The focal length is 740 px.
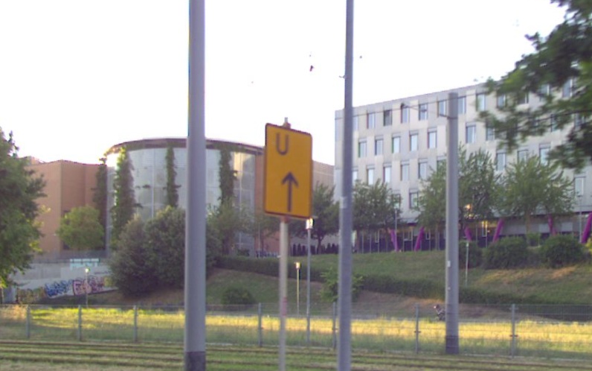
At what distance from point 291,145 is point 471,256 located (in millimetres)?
60986

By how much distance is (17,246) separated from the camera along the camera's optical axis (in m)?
34.7

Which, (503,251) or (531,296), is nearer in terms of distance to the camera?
(531,296)

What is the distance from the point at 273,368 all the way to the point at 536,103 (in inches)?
391

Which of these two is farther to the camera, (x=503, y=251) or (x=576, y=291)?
(x=503, y=251)

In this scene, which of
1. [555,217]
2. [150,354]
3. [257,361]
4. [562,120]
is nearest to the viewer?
[562,120]

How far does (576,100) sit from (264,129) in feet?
7.82

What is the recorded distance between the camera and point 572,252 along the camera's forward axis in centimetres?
5898

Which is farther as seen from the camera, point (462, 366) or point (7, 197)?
point (7, 197)

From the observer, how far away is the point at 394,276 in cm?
6938

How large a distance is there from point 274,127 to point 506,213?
68182 millimetres

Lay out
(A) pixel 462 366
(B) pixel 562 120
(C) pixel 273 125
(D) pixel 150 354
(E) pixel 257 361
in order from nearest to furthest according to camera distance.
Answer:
1. (B) pixel 562 120
2. (C) pixel 273 125
3. (A) pixel 462 366
4. (E) pixel 257 361
5. (D) pixel 150 354

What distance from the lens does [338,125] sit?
6.20m

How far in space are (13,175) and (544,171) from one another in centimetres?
5013

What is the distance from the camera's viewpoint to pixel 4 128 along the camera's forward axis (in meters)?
44.1

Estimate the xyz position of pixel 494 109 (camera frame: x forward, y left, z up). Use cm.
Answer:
(559, -149, 54)

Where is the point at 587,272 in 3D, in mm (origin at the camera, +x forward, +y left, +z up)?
(57137, -23017, -6569)

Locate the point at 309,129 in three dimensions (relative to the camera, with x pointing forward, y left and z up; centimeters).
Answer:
(640, -12, 45)

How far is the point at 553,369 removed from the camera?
44.5 ft

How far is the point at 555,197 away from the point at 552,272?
13666mm

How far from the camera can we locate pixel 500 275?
61.5 m

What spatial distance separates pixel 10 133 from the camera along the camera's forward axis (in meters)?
44.2

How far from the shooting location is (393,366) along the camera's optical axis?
1476 cm
